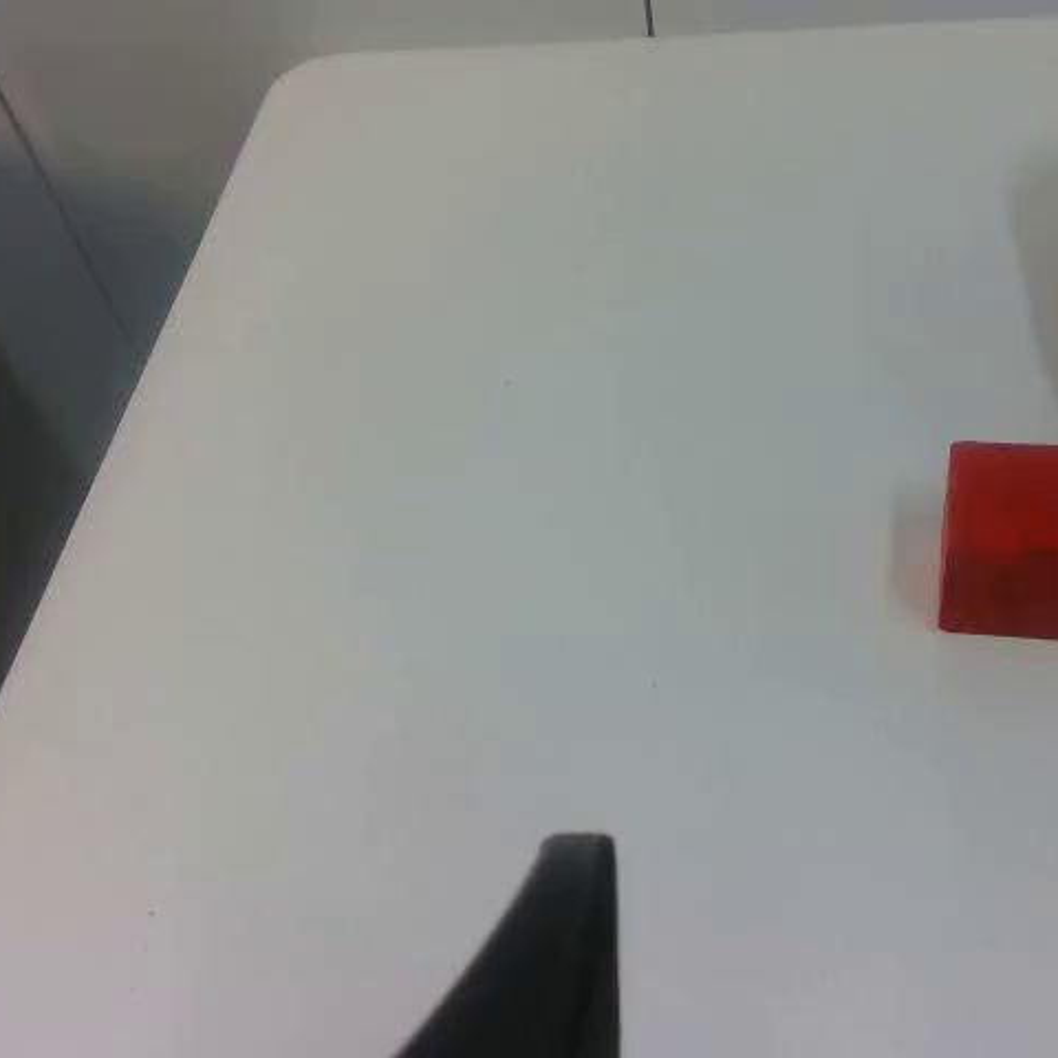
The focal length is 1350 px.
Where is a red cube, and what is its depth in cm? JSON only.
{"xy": [1021, 545], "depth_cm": 44.1}
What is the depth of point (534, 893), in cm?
10.2
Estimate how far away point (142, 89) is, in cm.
80.0
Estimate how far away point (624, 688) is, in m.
0.477
